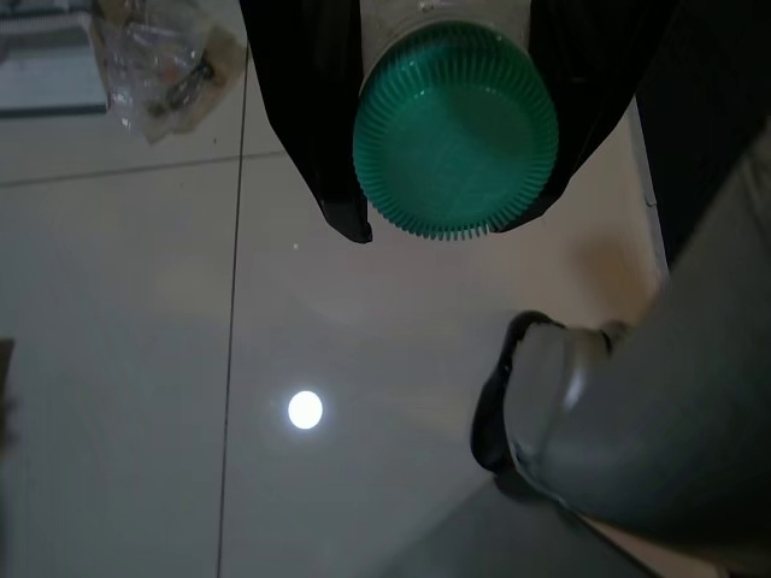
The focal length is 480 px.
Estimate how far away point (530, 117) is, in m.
0.068
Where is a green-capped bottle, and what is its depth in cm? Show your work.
Location: (457, 127)
Opposite edges: (357, 119), (557, 119)
Size in pixels = 557 - 357 = 200 px
True size: about 2.9 cm
Distance = focal length * true size / size in pixels = 480 * 2.9 / 200 = 7.0 cm
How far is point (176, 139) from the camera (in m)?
0.614
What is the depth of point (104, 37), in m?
0.579
